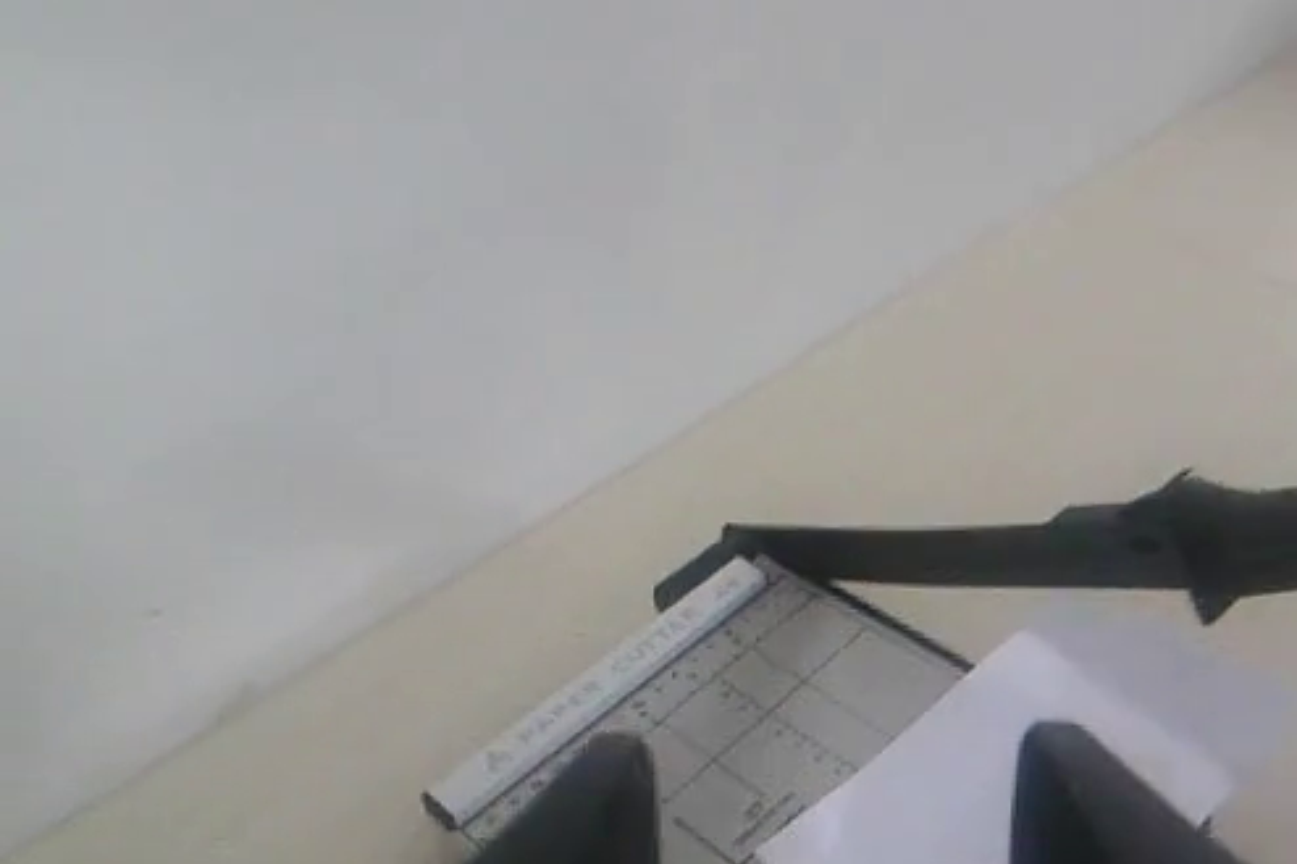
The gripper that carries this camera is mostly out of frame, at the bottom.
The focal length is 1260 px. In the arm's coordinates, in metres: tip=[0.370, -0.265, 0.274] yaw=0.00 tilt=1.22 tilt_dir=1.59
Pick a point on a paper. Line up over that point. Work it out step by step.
Paper: at (896, 862)
Where the gripper would land: below the image
Gap right in the image ≈ 0.021 m
Gap up in the image ≈ 0.187 m
Image right, in the arm's axes = (cos(yaw), sin(yaw)) = (cos(0.00), sin(0.00)) = (1.000, 0.000)
Image up, in the arm's axes = (-sin(yaw), cos(yaw)) = (0.000, 1.000)
Move = gap right * image right + gap up * image up = 0.021 * (1.000, 0.000) + 0.187 * (0.000, 1.000) = (0.021, 0.187) m
New position = tip + move = (0.370, -0.265) + (0.021, 0.187) = (0.391, -0.078) m
Distance to move = sqrt(0.021^2 + 0.187^2) = 0.188 m
Lined up to begin with (within 0.02 m)? 0.188 >= 0.02, so no
